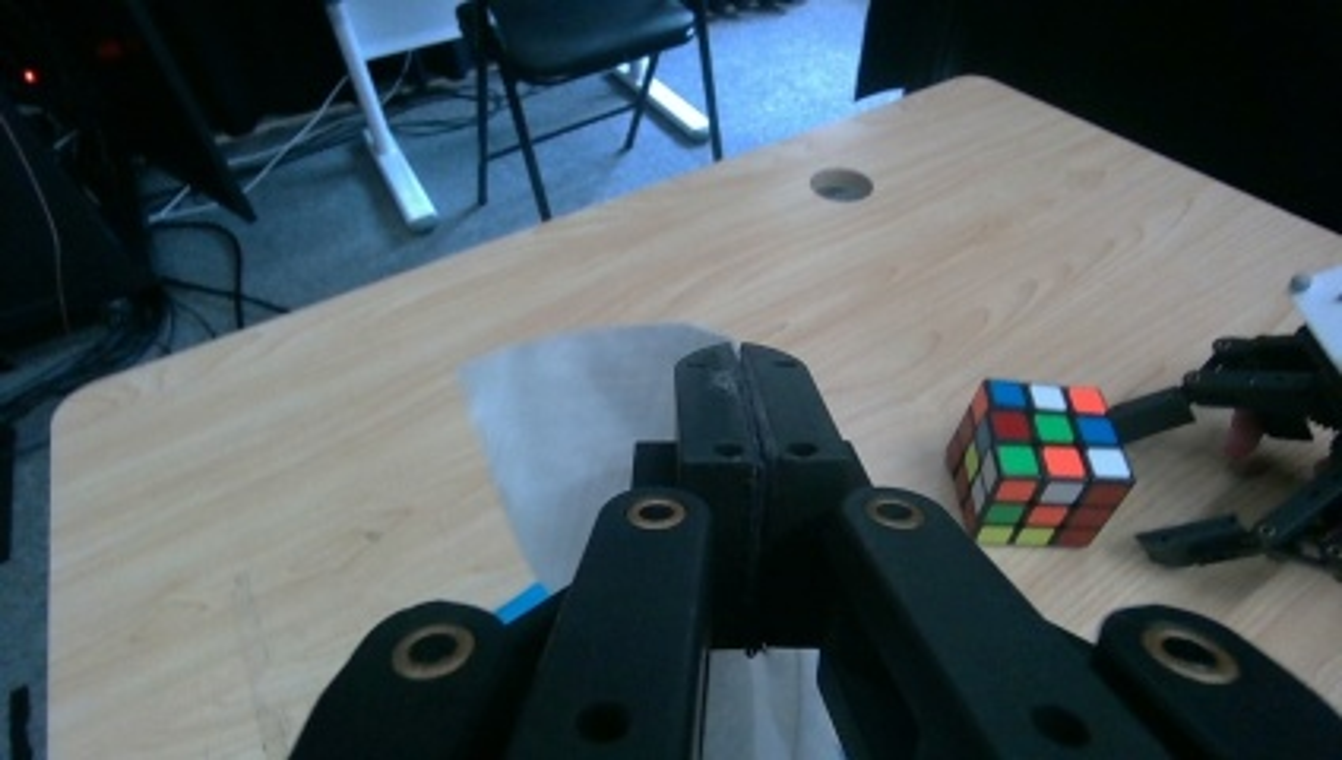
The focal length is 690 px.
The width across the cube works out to eighty-one millimetres.
